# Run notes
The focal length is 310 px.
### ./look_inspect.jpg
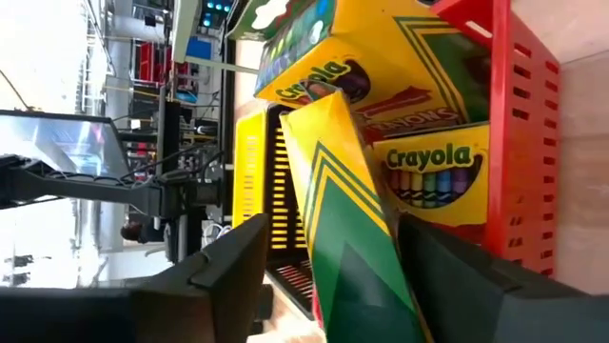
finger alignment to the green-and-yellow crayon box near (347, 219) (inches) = 0.1 to the right; 0.4 up
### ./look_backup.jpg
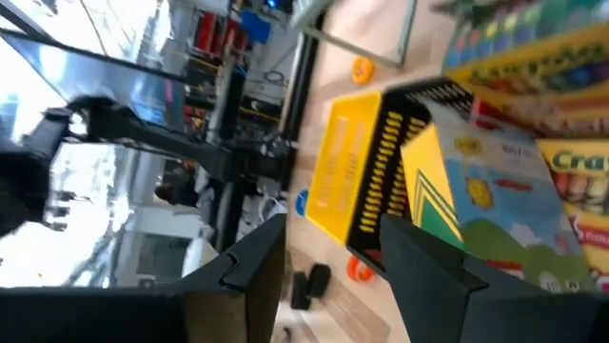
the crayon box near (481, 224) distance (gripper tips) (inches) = 3.0
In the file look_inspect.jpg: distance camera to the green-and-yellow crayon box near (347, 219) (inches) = 3.6
